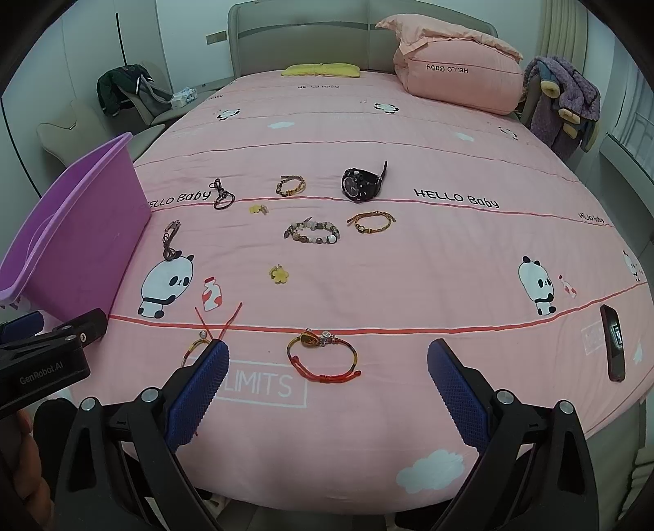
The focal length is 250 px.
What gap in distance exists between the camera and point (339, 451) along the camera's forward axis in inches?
8.05

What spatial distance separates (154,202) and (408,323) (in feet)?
1.816

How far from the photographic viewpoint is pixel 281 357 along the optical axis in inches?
10.25

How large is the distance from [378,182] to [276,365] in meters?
0.338

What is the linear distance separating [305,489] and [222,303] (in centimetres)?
24.0

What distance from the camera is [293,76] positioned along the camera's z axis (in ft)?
3.667

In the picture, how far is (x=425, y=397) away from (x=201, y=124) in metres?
1.007

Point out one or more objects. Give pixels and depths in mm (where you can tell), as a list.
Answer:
- yellow flower charm (279,274): 321 mm
- small yellow charm (258,208): 404 mm
- thin gold-brown bracelet (371,221)
- black watch (362,183): 398 mm
- pink bed (409,253): 344 mm
- beaded bracelet (313,232)

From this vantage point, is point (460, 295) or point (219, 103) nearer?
point (460, 295)

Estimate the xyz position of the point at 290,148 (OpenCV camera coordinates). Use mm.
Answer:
(-93, -311, 538)

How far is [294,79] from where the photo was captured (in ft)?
3.492

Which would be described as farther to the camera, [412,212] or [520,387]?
[412,212]

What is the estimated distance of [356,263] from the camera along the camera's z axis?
33.4 centimetres

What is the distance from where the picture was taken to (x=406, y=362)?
25.4 cm

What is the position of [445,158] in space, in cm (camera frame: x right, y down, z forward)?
(29.2, -30.2, 52.9)

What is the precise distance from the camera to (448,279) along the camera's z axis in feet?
1.041

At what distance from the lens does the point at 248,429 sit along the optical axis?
0.215 meters

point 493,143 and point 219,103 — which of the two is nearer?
point 493,143
